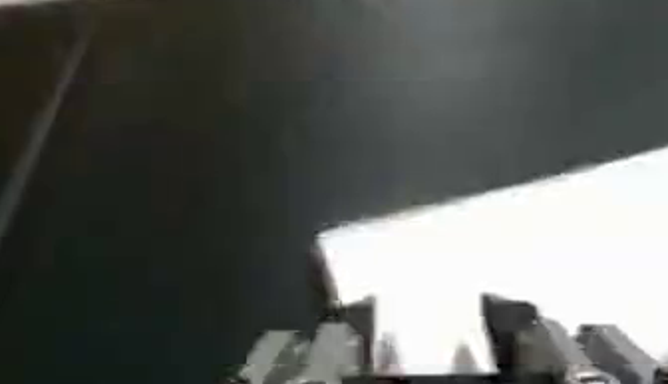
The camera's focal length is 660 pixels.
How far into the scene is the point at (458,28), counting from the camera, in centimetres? Roughly 49.3 centimetres.
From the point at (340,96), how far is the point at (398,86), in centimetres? Estimated: 3.9 centimetres.
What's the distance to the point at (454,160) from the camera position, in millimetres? It's about 372 millimetres away.
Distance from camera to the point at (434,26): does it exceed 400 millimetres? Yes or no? yes
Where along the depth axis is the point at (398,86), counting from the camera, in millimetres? That's 439 millimetres.
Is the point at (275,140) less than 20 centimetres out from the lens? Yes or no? no
